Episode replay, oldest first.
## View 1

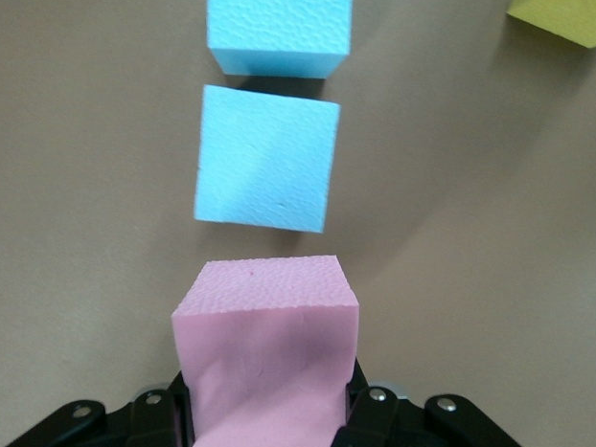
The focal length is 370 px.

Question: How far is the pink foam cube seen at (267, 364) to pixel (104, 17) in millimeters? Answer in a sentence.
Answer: The pink foam cube seen at (267, 364) and pixel (104, 17) are 202 millimeters apart.

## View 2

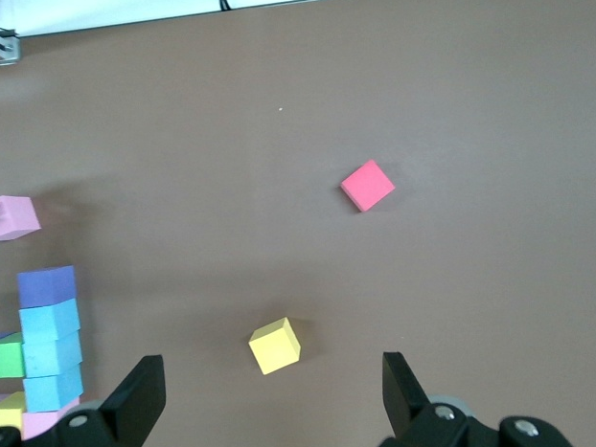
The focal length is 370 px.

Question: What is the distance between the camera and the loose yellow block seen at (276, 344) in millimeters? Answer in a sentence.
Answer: In camera coordinates, the loose yellow block seen at (276, 344) has a depth of 594 millimeters.

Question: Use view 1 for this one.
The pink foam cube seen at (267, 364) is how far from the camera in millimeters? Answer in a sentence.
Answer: The pink foam cube seen at (267, 364) has a depth from the camera of 119 millimeters.

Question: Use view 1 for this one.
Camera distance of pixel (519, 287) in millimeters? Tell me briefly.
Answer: The scene depth at pixel (519, 287) is 252 millimeters.

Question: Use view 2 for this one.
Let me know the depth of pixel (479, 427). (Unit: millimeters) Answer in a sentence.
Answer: The estimated depth of pixel (479, 427) from the camera is 105 millimeters.

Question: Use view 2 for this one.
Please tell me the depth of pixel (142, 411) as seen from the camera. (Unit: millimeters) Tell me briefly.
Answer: The image puts pixel (142, 411) at a depth of 127 millimeters.

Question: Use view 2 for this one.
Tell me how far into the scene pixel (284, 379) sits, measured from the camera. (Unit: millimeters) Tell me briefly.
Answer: Pixel (284, 379) lies at roughly 654 millimeters from the camera.

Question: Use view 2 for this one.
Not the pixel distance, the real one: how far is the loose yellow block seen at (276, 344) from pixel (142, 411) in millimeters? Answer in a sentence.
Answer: The distance of the loose yellow block seen at (276, 344) from pixel (142, 411) is about 485 millimeters.

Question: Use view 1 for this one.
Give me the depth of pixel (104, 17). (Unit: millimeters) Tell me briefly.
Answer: Measured from the camera, pixel (104, 17) is 201 millimeters away.

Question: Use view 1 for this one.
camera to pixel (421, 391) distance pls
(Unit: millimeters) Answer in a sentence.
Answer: Seen from the camera, pixel (421, 391) lies at a depth of 263 millimeters.

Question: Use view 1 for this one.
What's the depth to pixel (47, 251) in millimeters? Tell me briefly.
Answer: The depth of pixel (47, 251) is 224 millimeters.

